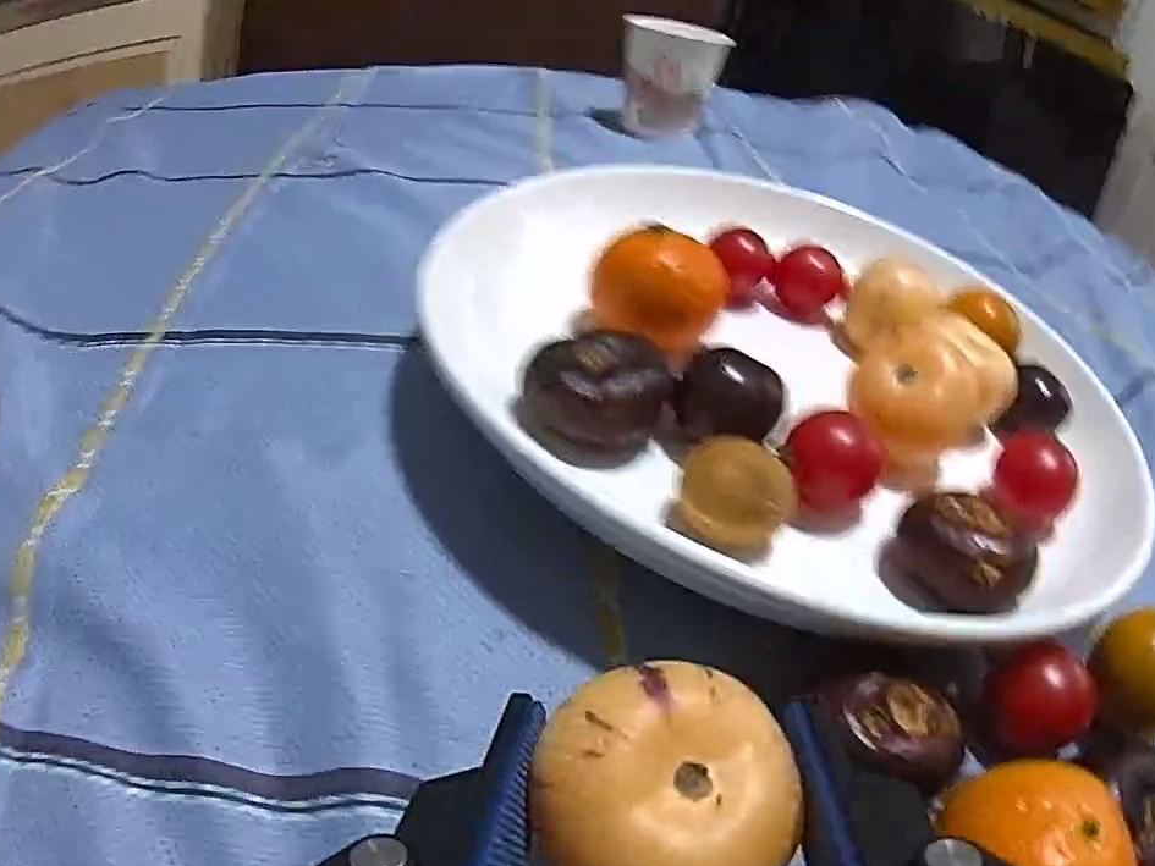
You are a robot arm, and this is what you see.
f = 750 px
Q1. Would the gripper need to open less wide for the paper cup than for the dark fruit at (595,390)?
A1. No.

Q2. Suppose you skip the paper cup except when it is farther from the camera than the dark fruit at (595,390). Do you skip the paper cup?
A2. No.

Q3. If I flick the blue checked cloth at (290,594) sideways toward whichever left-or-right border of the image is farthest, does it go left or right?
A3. Right.

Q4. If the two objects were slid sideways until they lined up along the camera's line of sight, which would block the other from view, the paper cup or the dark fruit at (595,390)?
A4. The dark fruit.

